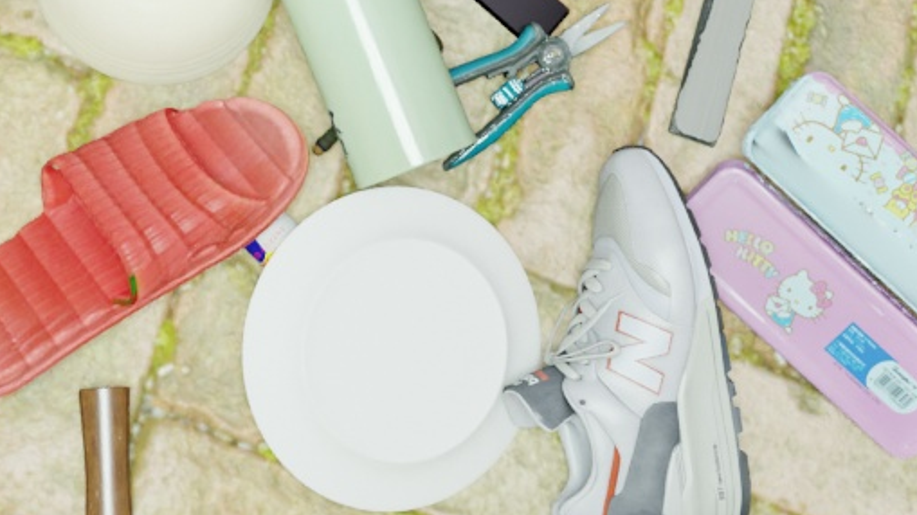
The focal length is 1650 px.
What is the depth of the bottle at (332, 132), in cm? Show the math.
Edges: (314, 153), (442, 37)
Real size ≈ 10.6 cm
Apparent size = √((442 − 314)² + (153 − 37)²) = 173 px
Depth = focal length × real size ÷ apparent size = 1650 × 10.6 ÷ 173 = 101.1 cm
